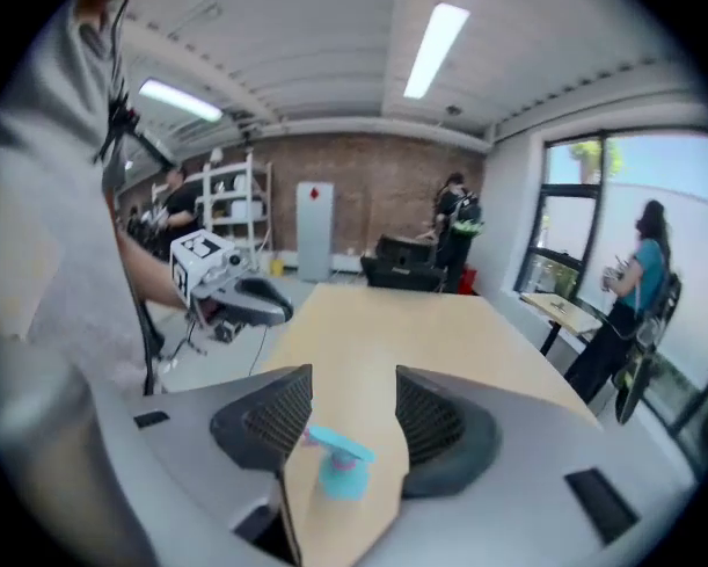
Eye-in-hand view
Estimate depth: the brick wall at (406, 200). (Unit: metres) No need to be exact. Answer: Depth: 2.8 m.
